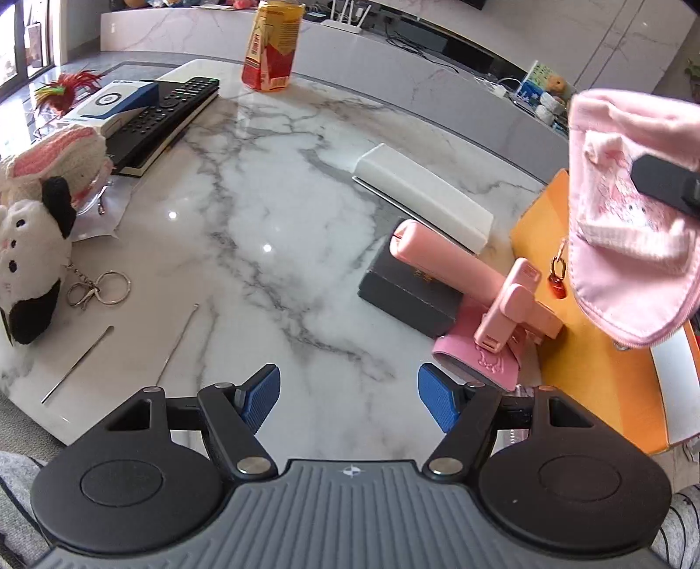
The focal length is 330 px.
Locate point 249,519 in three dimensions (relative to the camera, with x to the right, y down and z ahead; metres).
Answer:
(-0.017, 0.038, 0.044)

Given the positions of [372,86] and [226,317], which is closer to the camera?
[226,317]

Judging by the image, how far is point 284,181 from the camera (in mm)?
297

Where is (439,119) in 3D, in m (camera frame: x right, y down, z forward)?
(0.447, -0.876, 1.447)

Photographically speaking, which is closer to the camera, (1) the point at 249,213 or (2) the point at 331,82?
(1) the point at 249,213

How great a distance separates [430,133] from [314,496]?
0.52 m

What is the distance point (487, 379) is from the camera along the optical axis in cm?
22.8

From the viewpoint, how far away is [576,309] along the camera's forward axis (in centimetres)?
23.7

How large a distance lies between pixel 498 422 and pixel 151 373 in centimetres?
18.8

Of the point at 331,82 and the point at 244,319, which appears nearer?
the point at 244,319

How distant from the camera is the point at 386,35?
129.9 centimetres

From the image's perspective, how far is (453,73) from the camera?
1.24m

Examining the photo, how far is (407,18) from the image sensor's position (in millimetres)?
1250

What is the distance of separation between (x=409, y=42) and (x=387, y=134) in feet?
4.86

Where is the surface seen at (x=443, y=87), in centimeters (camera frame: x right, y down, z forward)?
(44.8, -99.1, 131.0)

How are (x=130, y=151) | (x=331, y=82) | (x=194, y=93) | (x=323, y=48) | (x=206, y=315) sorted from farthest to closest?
(x=331, y=82) > (x=323, y=48) > (x=194, y=93) > (x=130, y=151) > (x=206, y=315)

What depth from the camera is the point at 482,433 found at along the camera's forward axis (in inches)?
2.82

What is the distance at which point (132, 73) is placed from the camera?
3.600 feet

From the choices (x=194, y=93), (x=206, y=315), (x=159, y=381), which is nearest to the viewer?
(x=159, y=381)

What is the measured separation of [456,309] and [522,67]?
1.82 meters

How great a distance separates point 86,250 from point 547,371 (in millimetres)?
408

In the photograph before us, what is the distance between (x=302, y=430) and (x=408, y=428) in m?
0.07

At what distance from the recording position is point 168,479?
0.05 m
